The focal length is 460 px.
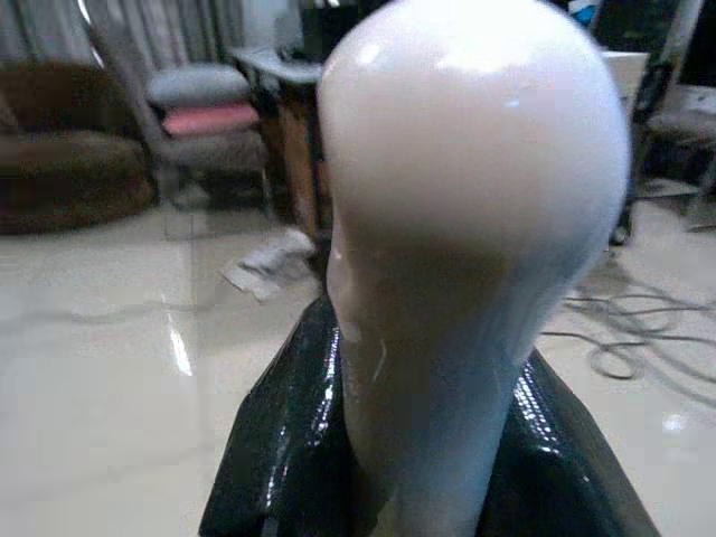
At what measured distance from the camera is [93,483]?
863 mm

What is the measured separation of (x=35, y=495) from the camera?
85.0 cm

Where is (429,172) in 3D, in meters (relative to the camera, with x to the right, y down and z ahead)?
(0.008, -0.011, 0.052)

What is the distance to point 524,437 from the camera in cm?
5.7

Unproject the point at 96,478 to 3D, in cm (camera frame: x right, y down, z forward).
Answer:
(-50.5, 40.2, 87.0)

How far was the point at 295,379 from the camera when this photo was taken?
2.41 inches

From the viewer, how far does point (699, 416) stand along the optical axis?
95.2 centimetres

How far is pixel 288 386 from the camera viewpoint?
0.06 meters

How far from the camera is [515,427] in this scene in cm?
5.8

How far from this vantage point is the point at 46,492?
851mm

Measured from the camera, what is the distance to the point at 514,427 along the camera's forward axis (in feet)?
0.19

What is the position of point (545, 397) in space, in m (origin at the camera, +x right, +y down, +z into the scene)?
(0.025, 0.018, 0.062)
